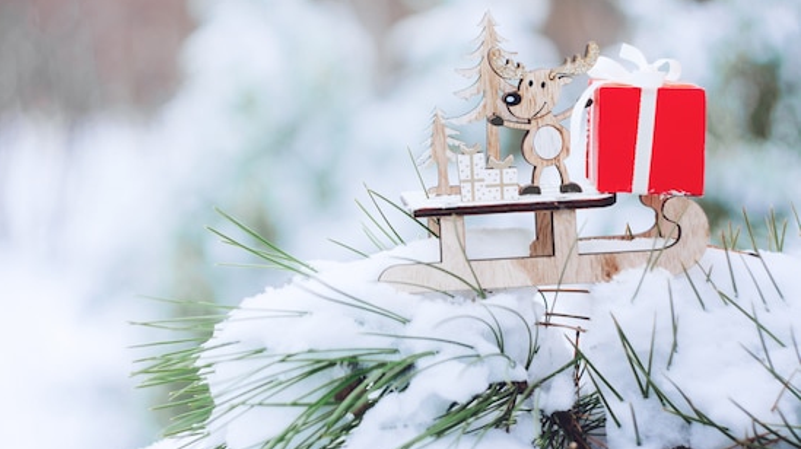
Q: Would a ruler show the wooden reindeer figurine located at (x=540, y=112) as wider than 1 cm?
A: Yes
Q: How wide is the red gift box located at (x=647, y=139), so I know how far to open the claw? (in centimetres)
A: 3.9
Q: From where this photo was taken, how far away is the red gift box located at (x=647, y=139)? (in centimetres)
A: 42.0
Q: Please, the length of the wooden sled located at (x=555, y=244)? (in centimetres)
A: 10.8
Q: What's the z-distance of the wooden reindeer figurine located at (x=540, y=112) from the camera? (in centimetres)
A: 44.1
